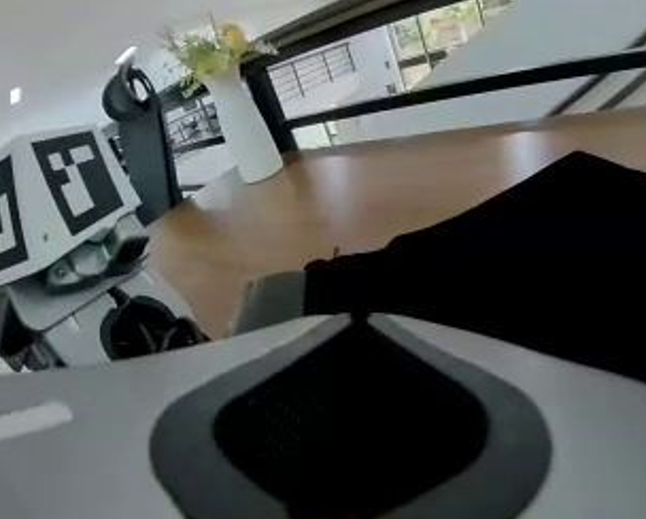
> How far back is the point at x=171, y=201 relative to the point at x=145, y=271, as seen by the camera (cm)? No need to be exact.
71 cm
> Give me the direct distance from the point at x=451, y=194 to the point at x=413, y=186. (in cm) No need to be exact.
7 cm
> What depth would a depth sensor at the camera report for the point at x=451, y=194 (cm)? No need to be exact.
36 cm
> What depth does the camera see the point at x=377, y=215 at (cm)? No need to be exact.
40 cm
> what depth is the point at x=413, y=186 at
(in cm) No need to be exact.
42 cm
